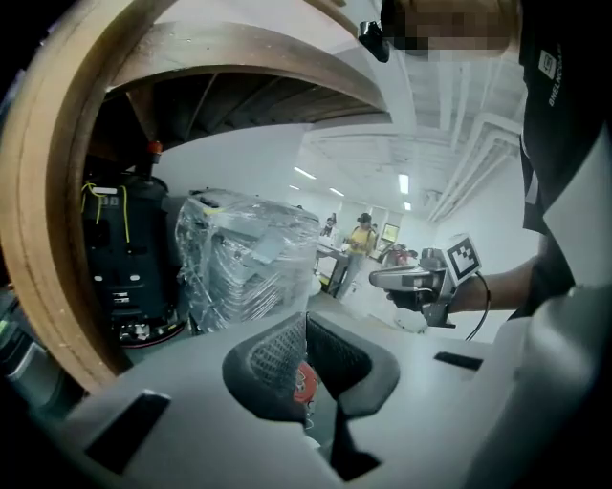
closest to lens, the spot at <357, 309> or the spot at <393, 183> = The spot at <357, 309>.
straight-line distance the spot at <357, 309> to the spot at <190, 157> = 2.97 metres.
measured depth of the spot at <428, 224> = 3.59 metres.
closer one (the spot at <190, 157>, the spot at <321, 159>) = The spot at <190, 157>.
